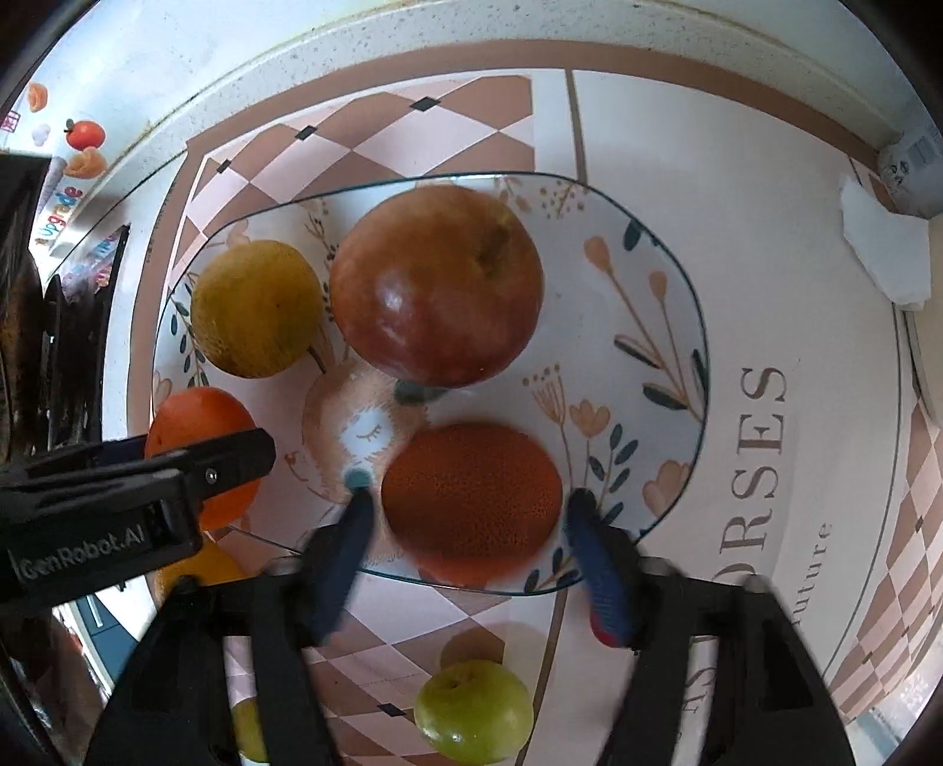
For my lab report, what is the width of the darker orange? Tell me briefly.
The darker orange: about 2.1 inches.

